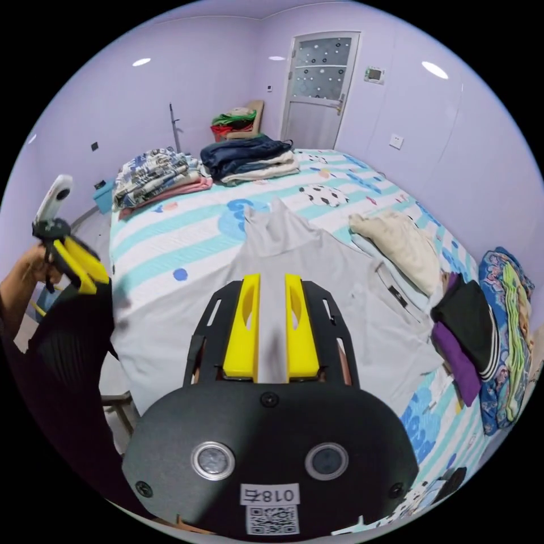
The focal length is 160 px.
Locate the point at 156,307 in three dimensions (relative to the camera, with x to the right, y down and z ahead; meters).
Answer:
(-0.241, 0.067, 0.274)

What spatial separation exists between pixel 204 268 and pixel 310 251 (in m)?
0.264

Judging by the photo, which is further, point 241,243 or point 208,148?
point 208,148

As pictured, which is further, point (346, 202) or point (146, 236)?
point (346, 202)

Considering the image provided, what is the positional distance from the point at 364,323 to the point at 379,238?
0.249 m

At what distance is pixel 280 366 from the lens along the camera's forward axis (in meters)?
0.252

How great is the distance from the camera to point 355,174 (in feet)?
2.794

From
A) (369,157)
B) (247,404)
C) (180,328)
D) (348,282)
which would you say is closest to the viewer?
(247,404)

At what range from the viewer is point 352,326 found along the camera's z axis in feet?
0.991

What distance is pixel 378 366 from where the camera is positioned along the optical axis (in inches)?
10.05

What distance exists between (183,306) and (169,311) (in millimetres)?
33

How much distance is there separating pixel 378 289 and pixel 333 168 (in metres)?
0.861

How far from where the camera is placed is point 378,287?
1.198ft

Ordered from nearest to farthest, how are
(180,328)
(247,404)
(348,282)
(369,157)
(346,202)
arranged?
1. (247,404)
2. (180,328)
3. (348,282)
4. (346,202)
5. (369,157)

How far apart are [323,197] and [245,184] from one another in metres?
0.320

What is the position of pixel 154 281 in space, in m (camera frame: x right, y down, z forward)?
(-0.271, 0.014, 0.304)

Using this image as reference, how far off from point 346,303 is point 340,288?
1.52 inches

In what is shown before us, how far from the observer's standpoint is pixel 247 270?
35.5 cm

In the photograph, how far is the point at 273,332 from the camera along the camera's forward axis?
286 mm

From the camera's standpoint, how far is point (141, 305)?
0.886ft

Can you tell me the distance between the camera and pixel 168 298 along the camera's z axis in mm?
290

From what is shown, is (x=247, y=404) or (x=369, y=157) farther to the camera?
(x=369, y=157)

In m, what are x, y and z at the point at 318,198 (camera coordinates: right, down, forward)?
(0.181, -0.305, 0.567)
